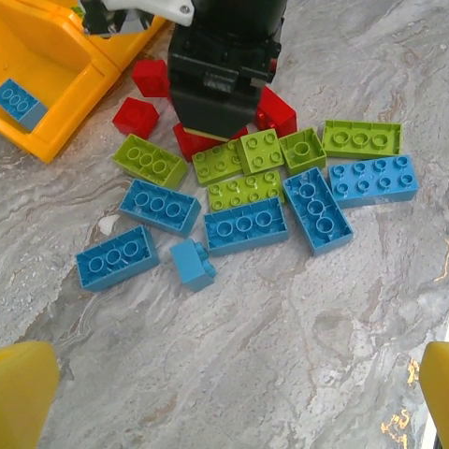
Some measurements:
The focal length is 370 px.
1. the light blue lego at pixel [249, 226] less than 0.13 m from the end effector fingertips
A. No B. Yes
A
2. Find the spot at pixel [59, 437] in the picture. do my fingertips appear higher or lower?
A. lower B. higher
B
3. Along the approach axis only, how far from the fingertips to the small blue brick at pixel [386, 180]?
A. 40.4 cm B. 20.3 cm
B
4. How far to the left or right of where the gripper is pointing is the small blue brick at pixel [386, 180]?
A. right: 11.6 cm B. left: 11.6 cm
A
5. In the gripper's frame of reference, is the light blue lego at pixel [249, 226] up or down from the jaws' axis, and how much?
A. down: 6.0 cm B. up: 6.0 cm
A
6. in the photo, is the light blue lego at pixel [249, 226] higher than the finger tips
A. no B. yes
B
